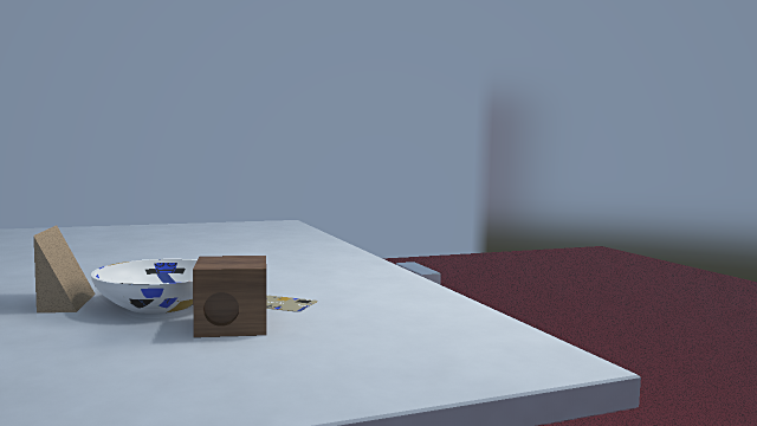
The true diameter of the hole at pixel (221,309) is 34 millimeters.
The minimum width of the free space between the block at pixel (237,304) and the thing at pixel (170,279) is 5 millimeters.
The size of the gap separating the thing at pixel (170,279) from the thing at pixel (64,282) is 26 millimeters.
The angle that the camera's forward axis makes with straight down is 83 deg.
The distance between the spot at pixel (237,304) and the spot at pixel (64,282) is 217 millimeters.
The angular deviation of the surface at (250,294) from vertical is 0 deg.
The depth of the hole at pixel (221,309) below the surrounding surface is 11 millimeters.
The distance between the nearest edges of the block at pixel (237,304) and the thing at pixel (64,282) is 138 millimeters.
